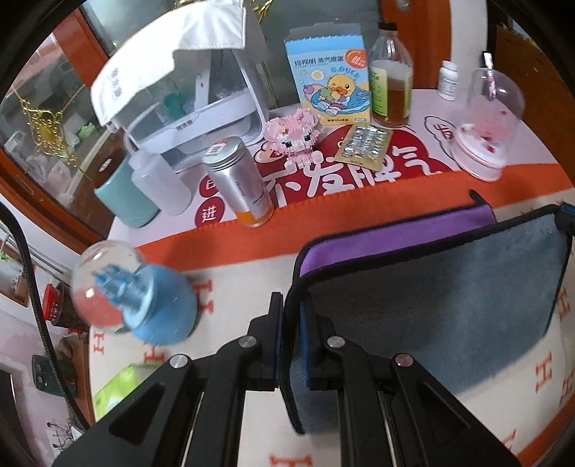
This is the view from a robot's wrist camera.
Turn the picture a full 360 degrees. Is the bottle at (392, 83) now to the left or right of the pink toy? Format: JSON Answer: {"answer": "right"}
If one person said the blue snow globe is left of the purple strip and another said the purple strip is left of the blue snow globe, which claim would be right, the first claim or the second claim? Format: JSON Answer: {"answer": "the first claim"}
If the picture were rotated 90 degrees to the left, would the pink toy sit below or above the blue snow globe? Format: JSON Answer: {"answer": "above"}
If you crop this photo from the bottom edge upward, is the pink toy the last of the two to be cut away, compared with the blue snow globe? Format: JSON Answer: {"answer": "yes"}
